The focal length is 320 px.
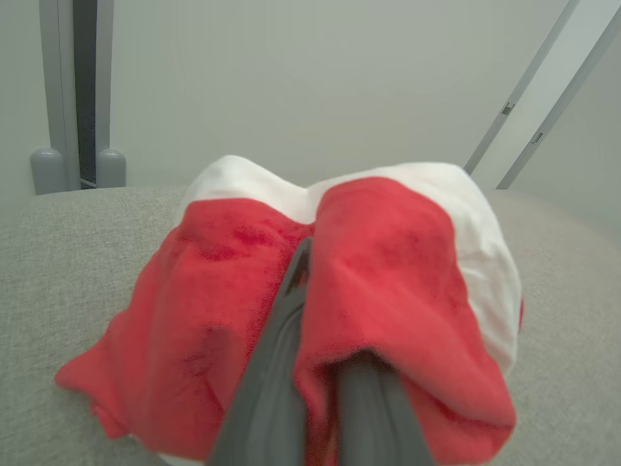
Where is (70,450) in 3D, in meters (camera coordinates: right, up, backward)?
(-0.092, -0.083, -0.119)

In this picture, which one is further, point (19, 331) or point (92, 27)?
point (92, 27)

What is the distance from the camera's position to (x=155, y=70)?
1.474 feet

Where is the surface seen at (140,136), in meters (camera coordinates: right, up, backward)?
(-0.265, 0.150, -0.496)

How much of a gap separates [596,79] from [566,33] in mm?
155

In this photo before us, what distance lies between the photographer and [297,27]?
50.9cm

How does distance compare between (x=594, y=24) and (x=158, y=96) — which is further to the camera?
(x=594, y=24)

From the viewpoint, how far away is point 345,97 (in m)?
0.65

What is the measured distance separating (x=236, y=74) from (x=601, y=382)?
57.7 cm

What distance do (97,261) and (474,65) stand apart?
911 mm

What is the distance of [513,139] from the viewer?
0.91 metres

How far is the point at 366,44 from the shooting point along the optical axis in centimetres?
58.9

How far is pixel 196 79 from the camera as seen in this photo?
1.591ft

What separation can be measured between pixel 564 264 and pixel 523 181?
0.64 metres

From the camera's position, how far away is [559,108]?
79.2 cm

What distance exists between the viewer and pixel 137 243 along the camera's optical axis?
0.723 ft

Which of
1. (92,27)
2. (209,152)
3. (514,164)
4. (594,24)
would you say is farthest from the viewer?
(514,164)

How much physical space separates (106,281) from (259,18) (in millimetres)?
455

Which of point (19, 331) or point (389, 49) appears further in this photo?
point (389, 49)

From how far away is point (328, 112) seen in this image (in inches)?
25.53

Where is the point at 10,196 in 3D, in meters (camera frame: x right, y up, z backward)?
(-0.429, 0.052, -0.451)

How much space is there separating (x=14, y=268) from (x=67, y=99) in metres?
0.34

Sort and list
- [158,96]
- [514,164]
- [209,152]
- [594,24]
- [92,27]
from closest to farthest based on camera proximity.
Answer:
[92,27] < [158,96] < [209,152] < [594,24] < [514,164]
